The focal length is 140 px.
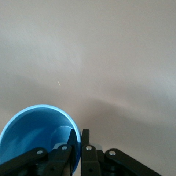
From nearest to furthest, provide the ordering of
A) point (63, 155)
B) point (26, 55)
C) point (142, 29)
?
point (63, 155), point (142, 29), point (26, 55)

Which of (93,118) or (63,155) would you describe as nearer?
(63,155)

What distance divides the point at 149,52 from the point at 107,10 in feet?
0.368

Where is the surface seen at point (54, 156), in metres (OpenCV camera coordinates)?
(-0.026, 0.053, 0.108)

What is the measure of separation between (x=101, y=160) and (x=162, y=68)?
0.231 m

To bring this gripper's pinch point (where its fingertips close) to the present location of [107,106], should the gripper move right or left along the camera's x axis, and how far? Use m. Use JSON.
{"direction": "right", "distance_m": 0.049}

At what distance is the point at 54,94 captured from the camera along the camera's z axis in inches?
11.78

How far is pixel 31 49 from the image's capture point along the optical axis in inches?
11.56

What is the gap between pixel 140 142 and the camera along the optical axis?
29.3cm

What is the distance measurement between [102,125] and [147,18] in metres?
0.226

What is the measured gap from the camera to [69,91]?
0.295 metres

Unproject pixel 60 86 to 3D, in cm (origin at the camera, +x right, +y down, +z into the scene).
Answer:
(-5.7, -0.3, 29.6)

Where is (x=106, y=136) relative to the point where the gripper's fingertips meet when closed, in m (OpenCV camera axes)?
(0.049, 0.038, 0.135)

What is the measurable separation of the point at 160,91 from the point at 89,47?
6.55 inches

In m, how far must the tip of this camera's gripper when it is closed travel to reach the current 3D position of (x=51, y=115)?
0.049

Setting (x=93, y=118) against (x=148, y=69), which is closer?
(x=148, y=69)

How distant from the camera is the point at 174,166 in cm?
29.2

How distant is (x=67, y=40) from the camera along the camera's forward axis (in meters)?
0.285

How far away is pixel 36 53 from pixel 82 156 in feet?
0.801

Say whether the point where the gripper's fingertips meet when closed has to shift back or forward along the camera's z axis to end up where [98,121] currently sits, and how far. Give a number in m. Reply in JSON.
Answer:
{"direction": "forward", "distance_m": 0.133}

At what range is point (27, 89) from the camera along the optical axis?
304 mm

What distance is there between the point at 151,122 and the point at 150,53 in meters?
0.139

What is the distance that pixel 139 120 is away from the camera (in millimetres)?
288

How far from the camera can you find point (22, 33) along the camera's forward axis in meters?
0.292

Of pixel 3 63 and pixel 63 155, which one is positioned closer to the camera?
pixel 63 155

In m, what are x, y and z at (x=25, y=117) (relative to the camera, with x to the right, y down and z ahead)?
(-0.070, 0.034, 0.159)

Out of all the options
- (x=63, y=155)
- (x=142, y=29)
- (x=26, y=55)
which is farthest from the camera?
(x=26, y=55)
